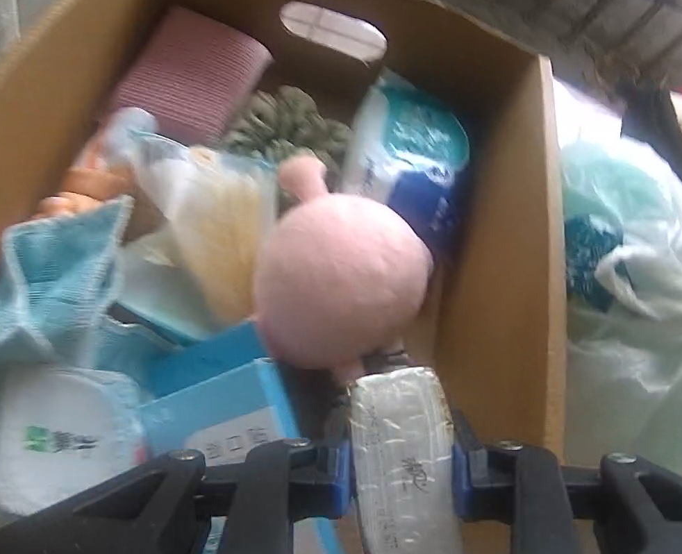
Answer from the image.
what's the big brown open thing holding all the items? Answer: a cardboard box
Work out how far the spot at 70,333 is from the cardboard box at pixel 493,271. Reply in plain English. Answer: The spot at 70,333 and the cardboard box at pixel 493,271 are 21.8 cm apart.
Tell me the distance between the camera and the cardboard box at pixel 493,271. Reply in plain English. Answer: Judging by eye, the cardboard box at pixel 493,271 is 28.3 cm from the camera.
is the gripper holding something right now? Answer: yes, a silvery wrapped item
Would you say the spot at 385,470 is behind the spot at 102,210, depth-wise, from the camera's view? Answer: No
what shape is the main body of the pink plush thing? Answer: round, like a ball
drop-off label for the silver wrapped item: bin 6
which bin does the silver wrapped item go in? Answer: bin 6
